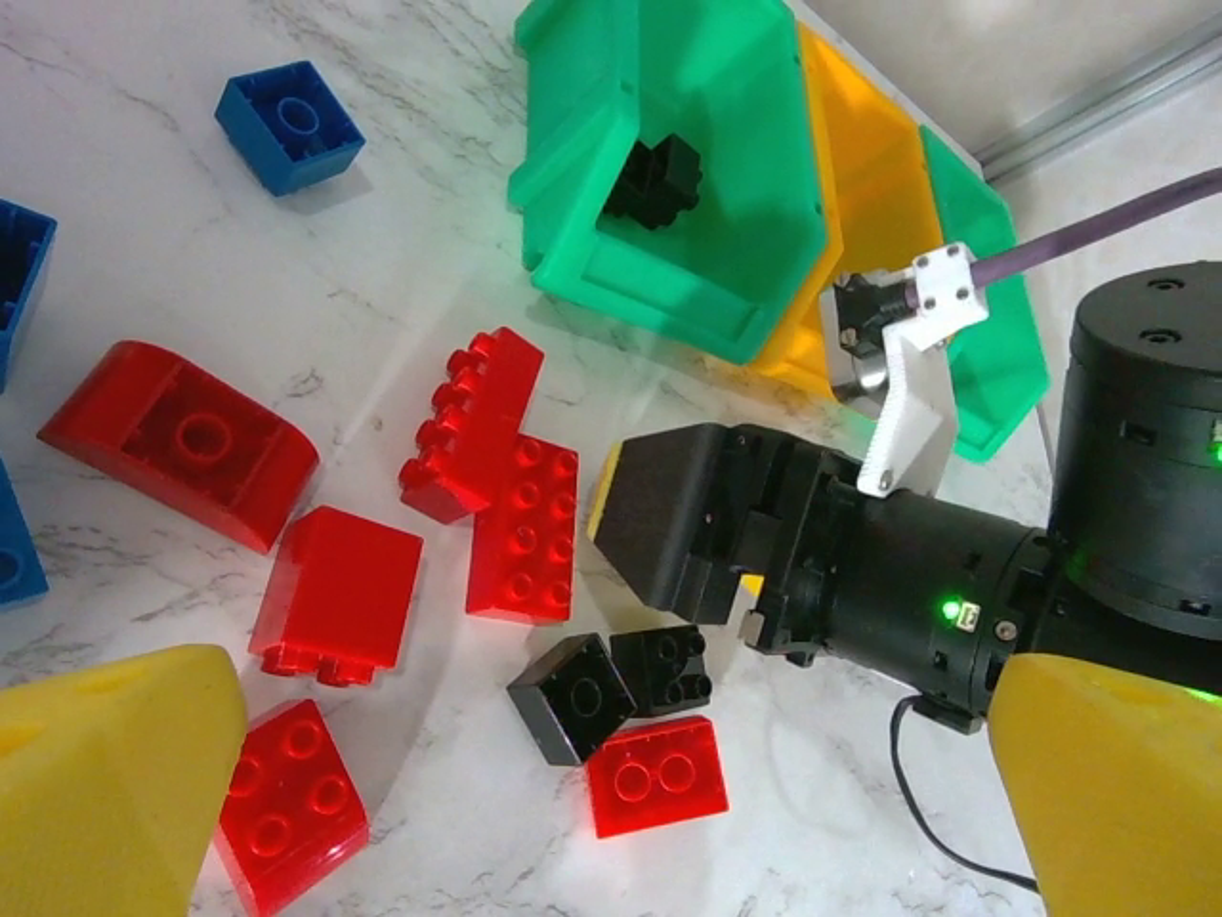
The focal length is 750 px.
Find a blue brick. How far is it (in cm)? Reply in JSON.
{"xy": [294, 134], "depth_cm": 23.8}
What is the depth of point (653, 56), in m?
0.386
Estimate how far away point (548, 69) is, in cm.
33.1
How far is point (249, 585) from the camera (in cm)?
21.4
